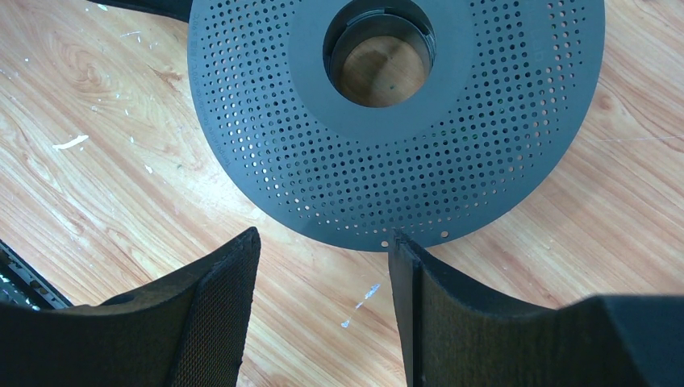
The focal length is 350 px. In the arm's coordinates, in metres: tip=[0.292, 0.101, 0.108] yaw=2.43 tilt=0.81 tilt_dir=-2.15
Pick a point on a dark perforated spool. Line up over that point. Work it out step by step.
Dark perforated spool: at (423, 165)
Spot straight below the gripper: (335, 225)
Gap right in the image: about 0.043 m
Gap up in the image: about 0.031 m
Image right, in the arm's axes = (cos(yaw), sin(yaw)) = (cos(2.43), sin(2.43)) = (-0.757, 0.653)
Image up, in the arm's axes = (-sin(yaw), cos(yaw)) = (-0.653, -0.757)
Move = gap right * image right + gap up * image up = 0.043 * (-0.757, 0.653) + 0.031 * (-0.653, -0.757) = (-0.053, 0.005) m
Target = tip + move = (0.292, 0.101) + (-0.053, 0.005) = (0.239, 0.106) m
Distance to move = sqrt((-0.053)^2 + 0.005^2) = 0.053 m
Lined up already (within 0.02 m)? 0.053 >= 0.02, so no
